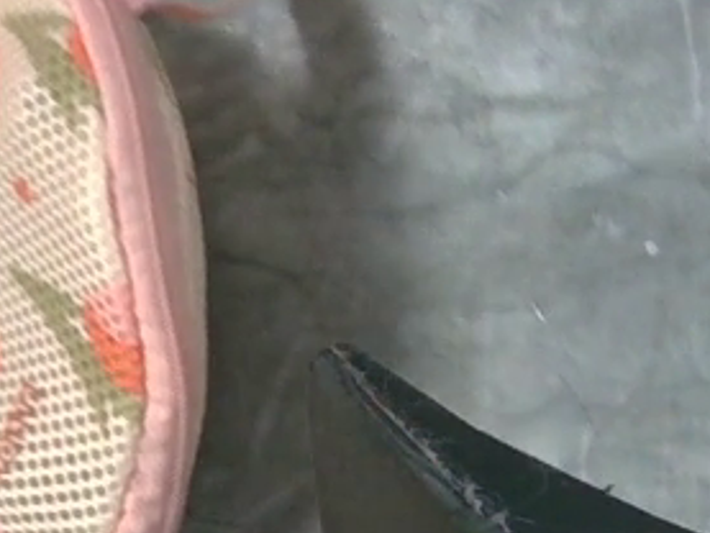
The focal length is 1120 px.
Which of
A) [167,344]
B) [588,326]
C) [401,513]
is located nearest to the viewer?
[401,513]

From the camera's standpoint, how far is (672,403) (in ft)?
0.721

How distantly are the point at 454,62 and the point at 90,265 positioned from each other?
92 millimetres

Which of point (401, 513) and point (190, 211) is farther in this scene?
point (190, 211)

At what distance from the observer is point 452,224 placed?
24.5cm

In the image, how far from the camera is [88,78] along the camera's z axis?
0.704ft

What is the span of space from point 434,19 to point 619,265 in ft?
0.224

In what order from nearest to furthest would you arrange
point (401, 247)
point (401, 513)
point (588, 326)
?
point (401, 513) → point (588, 326) → point (401, 247)

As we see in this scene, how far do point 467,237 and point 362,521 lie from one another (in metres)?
0.128

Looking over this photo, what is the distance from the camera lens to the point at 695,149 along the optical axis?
8.83 inches

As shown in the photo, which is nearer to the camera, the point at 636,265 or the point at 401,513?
the point at 401,513

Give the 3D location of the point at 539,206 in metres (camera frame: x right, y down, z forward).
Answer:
(0.036, -0.012, 0.237)

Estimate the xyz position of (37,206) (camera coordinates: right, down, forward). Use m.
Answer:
(-0.066, -0.012, 0.223)

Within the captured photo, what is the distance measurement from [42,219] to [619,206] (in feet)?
0.371

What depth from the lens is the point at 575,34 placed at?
0.238m

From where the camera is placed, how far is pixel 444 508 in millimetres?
92

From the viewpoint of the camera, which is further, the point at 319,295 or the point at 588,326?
the point at 319,295

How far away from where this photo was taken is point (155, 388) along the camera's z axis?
0.678 feet

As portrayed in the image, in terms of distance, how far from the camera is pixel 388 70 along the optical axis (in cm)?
25.7

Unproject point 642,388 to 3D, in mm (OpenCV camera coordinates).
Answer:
(51, 22, 222)

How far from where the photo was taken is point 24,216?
22.6 cm

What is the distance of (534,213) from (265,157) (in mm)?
67

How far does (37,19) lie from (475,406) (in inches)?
4.76
